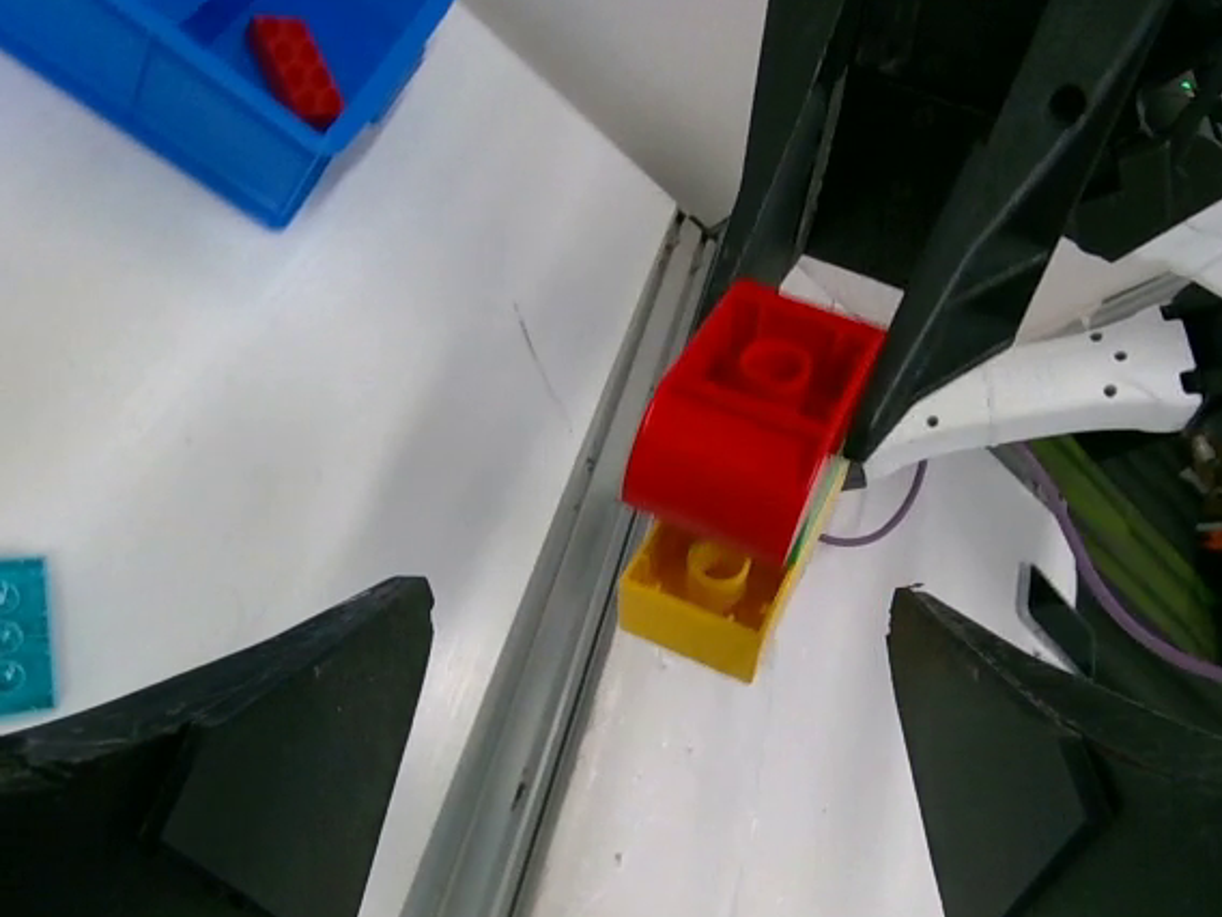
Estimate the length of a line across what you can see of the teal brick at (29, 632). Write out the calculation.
Actual span: about 6.4 cm
Edges: (29, 556), (29, 713)
Span in the image = 713 - 556 = 157 px
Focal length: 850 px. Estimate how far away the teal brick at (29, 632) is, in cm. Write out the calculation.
Depth = focal length * actual span / span in the image = 850 * 6.4 / 157 = 34.6 cm
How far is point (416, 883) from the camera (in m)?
0.424
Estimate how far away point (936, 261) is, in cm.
16.6
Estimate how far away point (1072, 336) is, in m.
0.503
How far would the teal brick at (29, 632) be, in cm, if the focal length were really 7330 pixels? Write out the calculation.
Depth = focal length * actual span / span in the image = 7330 * 6.4 / 157 = 298.8 cm
